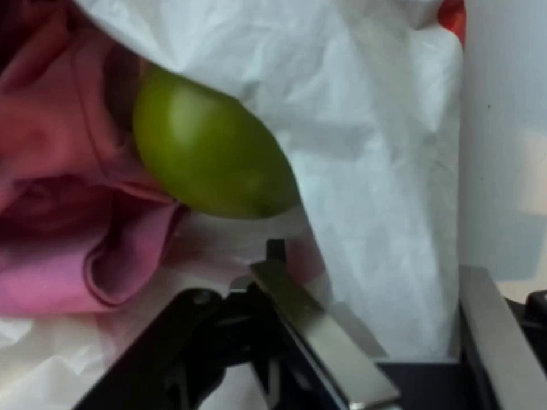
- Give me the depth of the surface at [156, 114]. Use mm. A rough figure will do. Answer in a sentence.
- The surface at [156, 114] sits 120 mm from the camera.
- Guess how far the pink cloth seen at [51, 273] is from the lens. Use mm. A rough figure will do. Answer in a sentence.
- The estimated depth of the pink cloth seen at [51, 273] from the camera is 130 mm.
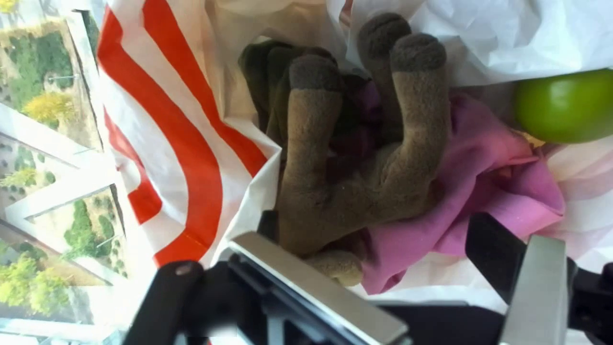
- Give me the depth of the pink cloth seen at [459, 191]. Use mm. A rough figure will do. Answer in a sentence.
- The pink cloth seen at [459, 191] sits 206 mm from the camera.
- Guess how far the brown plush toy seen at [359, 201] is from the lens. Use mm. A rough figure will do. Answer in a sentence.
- The estimated depth of the brown plush toy seen at [359, 201] from the camera is 175 mm.
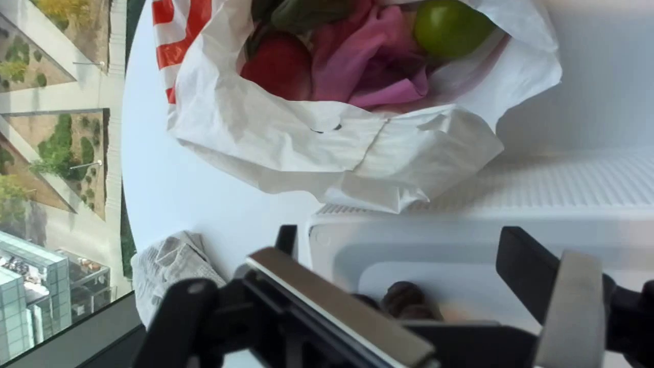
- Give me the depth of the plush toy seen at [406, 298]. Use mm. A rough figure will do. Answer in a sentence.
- The plush toy seen at [406, 298] sits 275 mm from the camera.
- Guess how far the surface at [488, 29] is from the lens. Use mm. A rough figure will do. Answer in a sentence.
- The estimated depth of the surface at [488, 29] from the camera is 327 mm.
